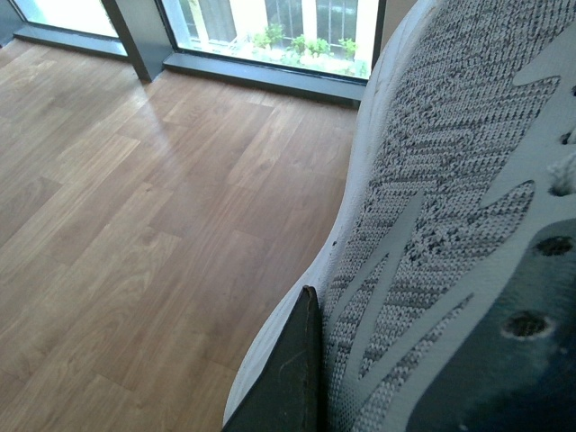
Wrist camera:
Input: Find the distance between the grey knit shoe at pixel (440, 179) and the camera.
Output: 0.085 metres
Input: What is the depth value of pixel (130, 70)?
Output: 1.303 metres
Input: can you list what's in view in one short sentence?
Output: there's a grey knit shoe up close, a dark pointed gripper tip, a wood-look floor, and dark-framed windows with some green plants outside.
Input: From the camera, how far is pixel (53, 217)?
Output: 0.913 metres
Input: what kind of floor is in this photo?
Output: wood-look plank floor
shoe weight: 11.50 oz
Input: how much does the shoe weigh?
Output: 11.50 oz
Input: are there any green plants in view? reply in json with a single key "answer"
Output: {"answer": "yes"}
